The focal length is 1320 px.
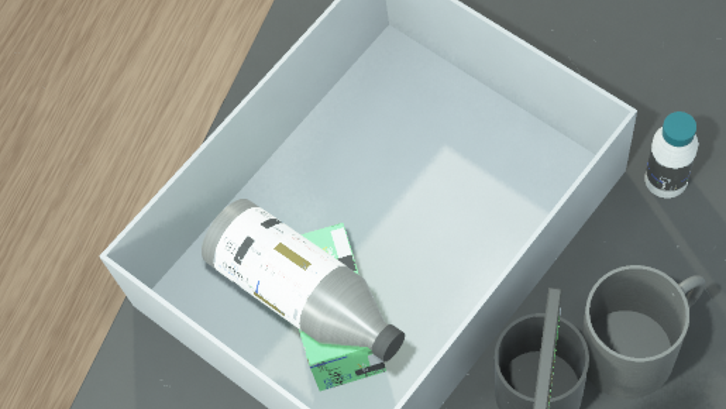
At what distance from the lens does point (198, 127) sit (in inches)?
87.45

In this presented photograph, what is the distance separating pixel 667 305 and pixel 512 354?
14.8cm

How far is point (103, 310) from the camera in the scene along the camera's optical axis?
6.865ft

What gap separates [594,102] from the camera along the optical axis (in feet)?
4.03

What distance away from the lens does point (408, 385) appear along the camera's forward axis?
122.4cm

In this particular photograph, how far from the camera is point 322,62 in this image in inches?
51.90

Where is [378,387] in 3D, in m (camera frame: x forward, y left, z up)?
(1.226, -0.014, -0.170)

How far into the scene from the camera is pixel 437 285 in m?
1.26

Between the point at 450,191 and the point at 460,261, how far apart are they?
77mm

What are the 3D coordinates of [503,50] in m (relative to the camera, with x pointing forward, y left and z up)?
(1.268, -0.135, 0.148)

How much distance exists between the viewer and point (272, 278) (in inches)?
44.59

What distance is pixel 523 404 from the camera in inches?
44.27

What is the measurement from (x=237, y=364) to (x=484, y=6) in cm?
49.3

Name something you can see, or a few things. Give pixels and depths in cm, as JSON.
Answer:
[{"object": "mug", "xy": [636, 329], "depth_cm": 122.5}, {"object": "bottle", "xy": [298, 279], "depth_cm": 112.4}]

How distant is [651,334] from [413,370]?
225 mm
